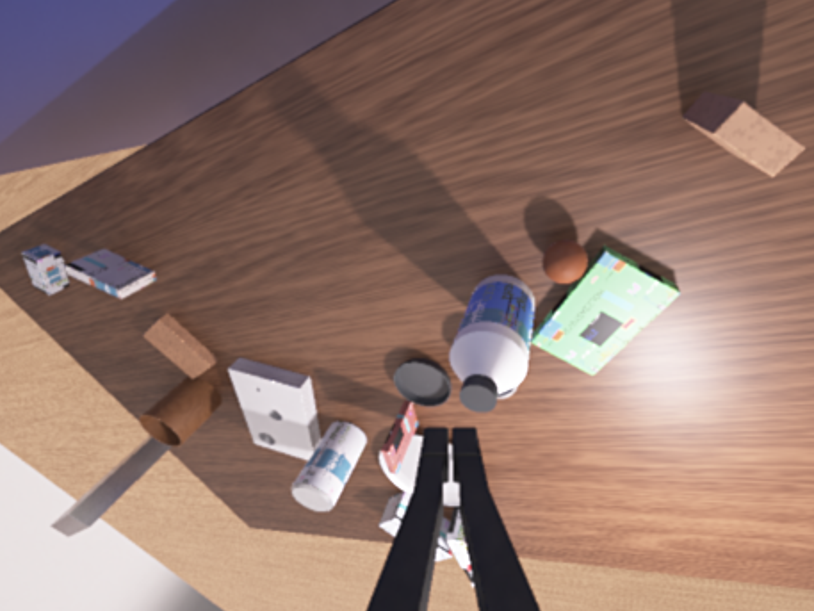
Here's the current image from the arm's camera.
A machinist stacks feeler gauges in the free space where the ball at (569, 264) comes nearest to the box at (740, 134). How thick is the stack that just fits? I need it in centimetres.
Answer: 11.4 centimetres
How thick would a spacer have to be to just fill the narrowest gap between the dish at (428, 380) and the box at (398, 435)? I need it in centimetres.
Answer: 1.8 centimetres
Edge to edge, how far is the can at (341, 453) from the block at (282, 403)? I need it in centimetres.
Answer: 2.5 centimetres
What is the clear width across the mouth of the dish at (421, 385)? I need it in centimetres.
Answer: 7.6 centimetres
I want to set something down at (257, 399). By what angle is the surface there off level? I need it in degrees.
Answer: 0 degrees
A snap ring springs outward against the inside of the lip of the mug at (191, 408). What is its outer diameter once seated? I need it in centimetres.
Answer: 7.4 centimetres
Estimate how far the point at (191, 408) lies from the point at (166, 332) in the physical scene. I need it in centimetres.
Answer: 13.8 centimetres
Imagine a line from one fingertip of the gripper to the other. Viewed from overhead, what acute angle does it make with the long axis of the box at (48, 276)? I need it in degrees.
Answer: 64 degrees
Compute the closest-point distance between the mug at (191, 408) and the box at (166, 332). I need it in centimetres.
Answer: 1.7 centimetres
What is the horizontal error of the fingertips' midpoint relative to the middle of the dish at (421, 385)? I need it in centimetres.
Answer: 24.9 centimetres
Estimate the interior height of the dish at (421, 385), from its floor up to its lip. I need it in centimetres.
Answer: 1.2 centimetres
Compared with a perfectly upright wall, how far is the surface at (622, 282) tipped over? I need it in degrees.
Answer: 90 degrees
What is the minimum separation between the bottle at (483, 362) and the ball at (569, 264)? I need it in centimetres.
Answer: 3.1 centimetres
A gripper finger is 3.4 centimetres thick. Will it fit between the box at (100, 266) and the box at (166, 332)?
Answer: yes
